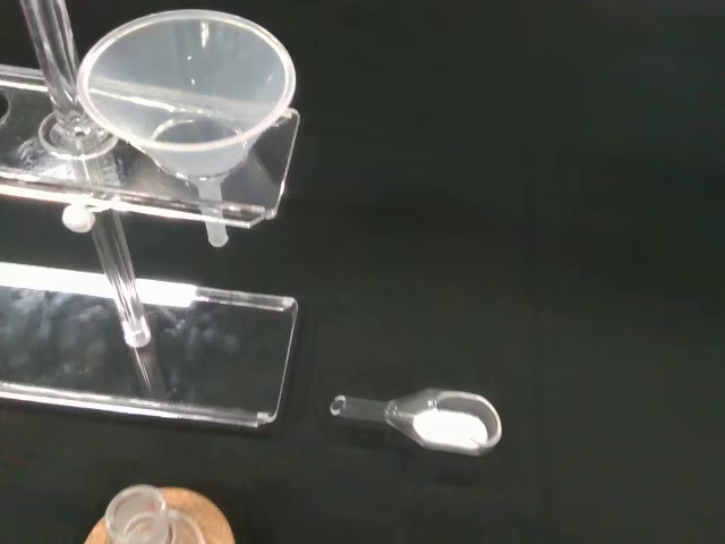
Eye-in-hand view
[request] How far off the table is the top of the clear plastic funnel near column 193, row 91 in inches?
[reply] 8.6 inches
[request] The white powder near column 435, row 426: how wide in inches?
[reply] 0.8 inches
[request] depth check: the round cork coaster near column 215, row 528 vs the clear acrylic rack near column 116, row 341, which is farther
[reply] the clear acrylic rack
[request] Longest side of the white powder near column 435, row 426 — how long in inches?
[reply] 1.8 inches
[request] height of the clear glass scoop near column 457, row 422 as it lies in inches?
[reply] 0.8 inches
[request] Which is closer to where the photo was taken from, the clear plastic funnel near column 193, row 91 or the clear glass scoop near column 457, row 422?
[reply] the clear plastic funnel
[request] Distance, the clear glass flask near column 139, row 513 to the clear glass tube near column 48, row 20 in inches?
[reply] 8.5 inches
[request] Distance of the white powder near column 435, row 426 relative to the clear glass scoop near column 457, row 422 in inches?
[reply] 0.6 inches
